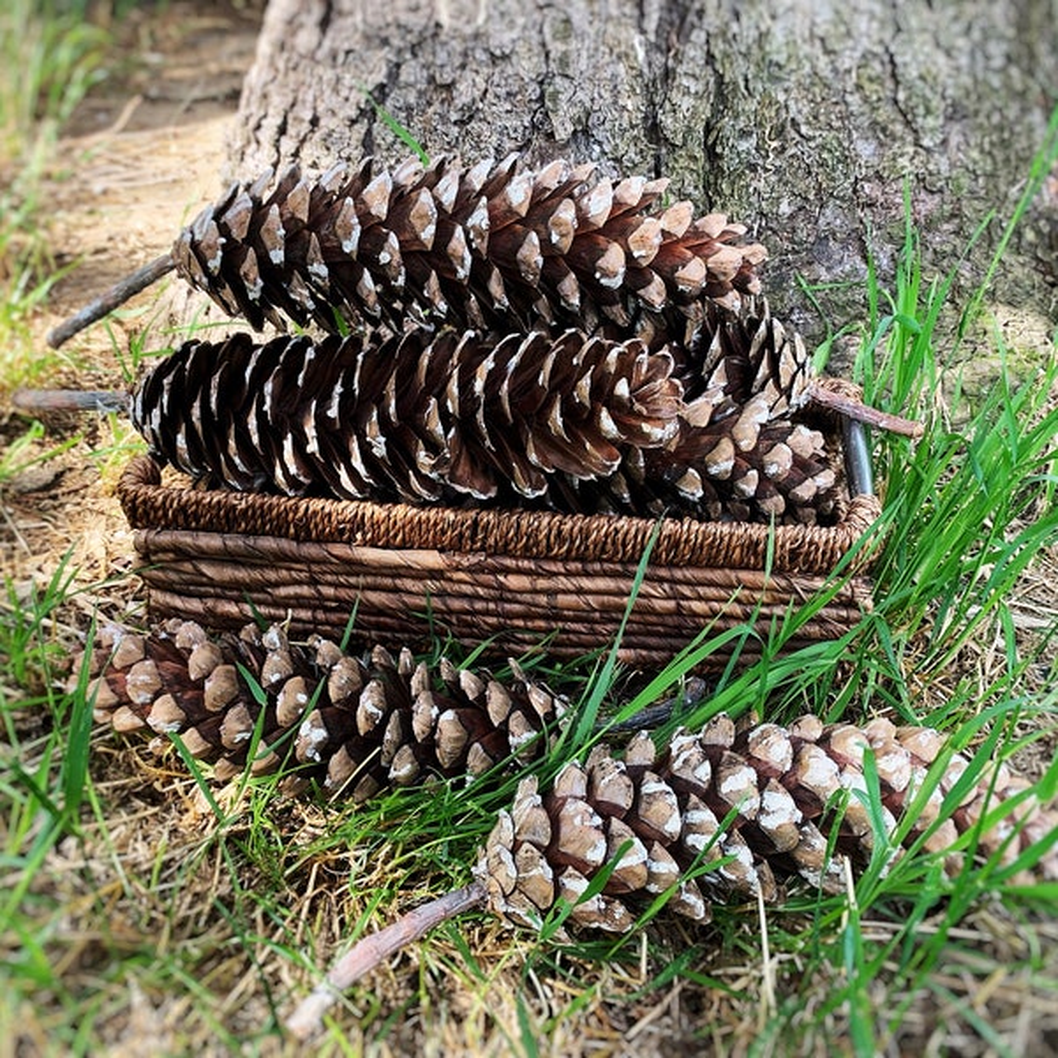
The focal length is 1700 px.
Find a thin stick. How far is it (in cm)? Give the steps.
Position in the image: (376, 954)
Edge pixels: (286, 1025), (480, 882)
Apparent size = √((480 - 286)² + (1025 - 882)²) = 241 px
True size ≈ 5.8 cm
Depth = focal length × true size / apparent size = 1700 × 5.8 / 241 = 40.9 cm
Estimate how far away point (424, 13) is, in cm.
62.2
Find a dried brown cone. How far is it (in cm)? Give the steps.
Position in the image: (464, 251)
Edge pixels: (178, 240), (760, 256)
Apparent size = √((760 - 178)² + (256 - 240)²) = 582 px
True size ≈ 16.1 cm
Depth = focal length × true size / apparent size = 1700 × 16.1 / 582 = 47.0 cm
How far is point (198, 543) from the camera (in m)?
0.483
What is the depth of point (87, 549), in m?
0.522
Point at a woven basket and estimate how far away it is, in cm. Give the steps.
Position in the image: (478, 568)
Edge pixels: (140, 552), (870, 589)
Apparent size = √((870 - 140)² + (589 - 552)²) = 731 px
True size ≈ 20.5 cm
Depth = focal length × true size / apparent size = 1700 × 20.5 / 731 = 47.7 cm
